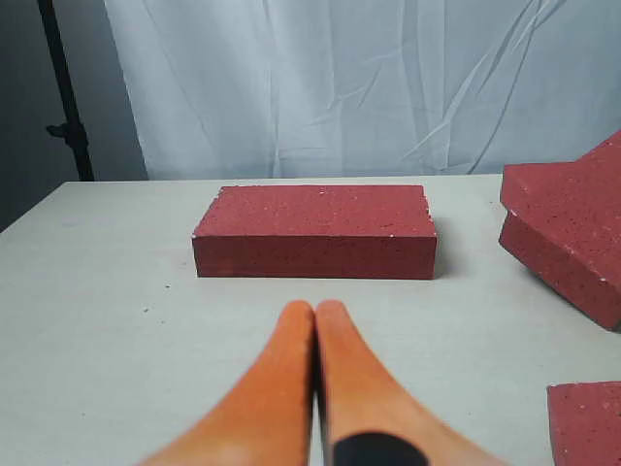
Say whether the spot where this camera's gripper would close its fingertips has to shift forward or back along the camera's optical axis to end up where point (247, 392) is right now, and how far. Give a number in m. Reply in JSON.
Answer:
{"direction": "back", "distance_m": 0.042}

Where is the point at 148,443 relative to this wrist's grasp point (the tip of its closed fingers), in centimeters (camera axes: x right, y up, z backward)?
(-10.8, -12.3, -20.2)

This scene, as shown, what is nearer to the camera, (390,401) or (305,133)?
(390,401)

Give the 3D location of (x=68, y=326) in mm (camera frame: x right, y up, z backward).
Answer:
(-215, -103, -432)

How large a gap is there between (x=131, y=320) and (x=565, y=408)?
1.135 feet

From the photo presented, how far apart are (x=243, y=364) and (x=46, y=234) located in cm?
34.9

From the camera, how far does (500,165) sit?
0.725 m

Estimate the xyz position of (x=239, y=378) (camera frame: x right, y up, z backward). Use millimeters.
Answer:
(-54, -128, -369)

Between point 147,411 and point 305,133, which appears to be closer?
point 147,411

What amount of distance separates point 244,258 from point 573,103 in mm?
522

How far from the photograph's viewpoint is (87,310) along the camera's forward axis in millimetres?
452

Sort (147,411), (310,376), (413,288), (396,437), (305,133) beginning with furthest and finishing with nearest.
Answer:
(305,133) → (413,288) → (147,411) → (310,376) → (396,437)

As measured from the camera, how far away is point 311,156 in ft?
2.408

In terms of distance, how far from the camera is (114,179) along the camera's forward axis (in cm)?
78.7

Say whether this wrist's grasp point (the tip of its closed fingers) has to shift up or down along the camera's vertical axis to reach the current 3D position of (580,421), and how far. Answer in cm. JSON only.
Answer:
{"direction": "down", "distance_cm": 8.2}

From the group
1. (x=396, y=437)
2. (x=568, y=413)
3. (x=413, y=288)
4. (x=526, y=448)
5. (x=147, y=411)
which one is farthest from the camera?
(x=413, y=288)

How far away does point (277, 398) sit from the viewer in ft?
0.247

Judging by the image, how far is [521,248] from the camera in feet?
1.468

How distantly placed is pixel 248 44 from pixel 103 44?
0.214 meters

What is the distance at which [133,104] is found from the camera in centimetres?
71.6

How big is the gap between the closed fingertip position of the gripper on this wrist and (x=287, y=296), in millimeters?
341

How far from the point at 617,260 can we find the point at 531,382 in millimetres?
131

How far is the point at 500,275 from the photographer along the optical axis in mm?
473

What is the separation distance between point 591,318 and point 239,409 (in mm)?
424

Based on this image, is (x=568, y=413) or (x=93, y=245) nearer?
(x=568, y=413)

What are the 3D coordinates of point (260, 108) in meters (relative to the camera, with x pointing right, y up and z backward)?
(-0.071, 0.152, -0.705)

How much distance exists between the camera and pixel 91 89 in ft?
2.377
